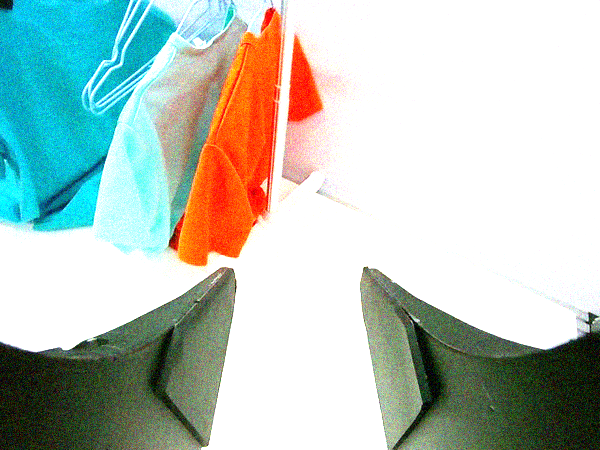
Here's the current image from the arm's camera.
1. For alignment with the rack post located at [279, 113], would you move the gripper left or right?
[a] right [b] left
b
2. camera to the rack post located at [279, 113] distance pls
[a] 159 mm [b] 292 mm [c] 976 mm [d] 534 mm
d
